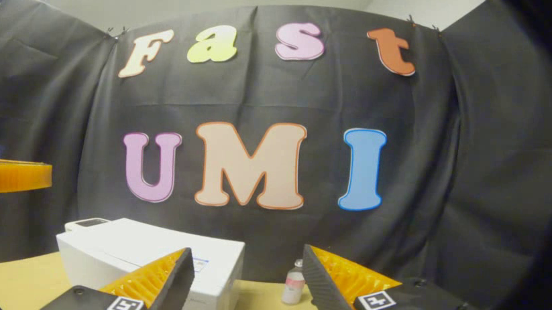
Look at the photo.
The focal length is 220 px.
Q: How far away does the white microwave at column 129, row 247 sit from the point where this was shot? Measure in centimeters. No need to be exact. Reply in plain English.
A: The depth is 38 centimetres.
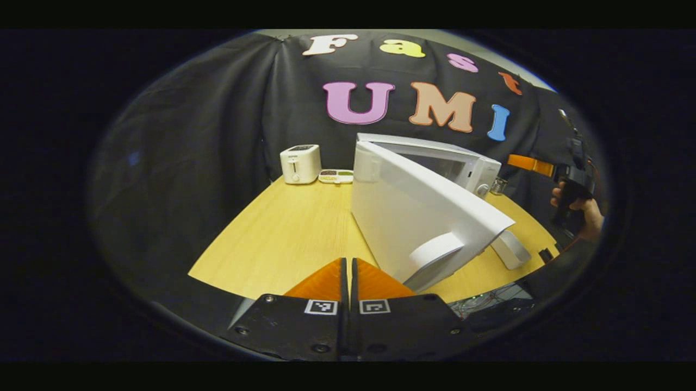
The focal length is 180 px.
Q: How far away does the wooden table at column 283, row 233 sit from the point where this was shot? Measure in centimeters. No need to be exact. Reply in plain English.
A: The depth is 38 centimetres.
